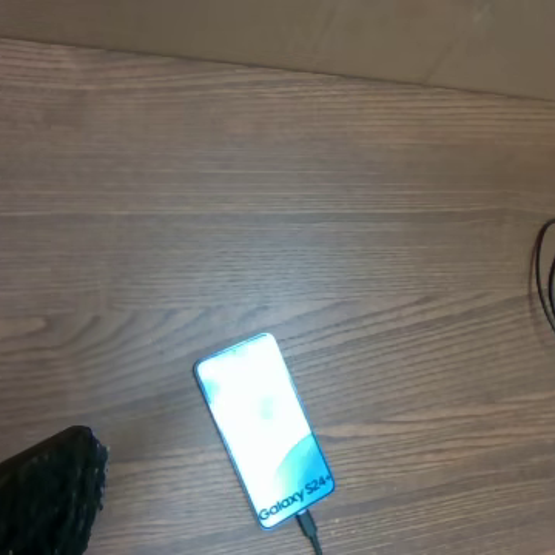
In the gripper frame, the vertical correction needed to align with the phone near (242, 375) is 20.4 cm down.
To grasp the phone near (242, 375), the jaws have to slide left.
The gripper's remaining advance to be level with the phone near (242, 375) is 29.4 cm.
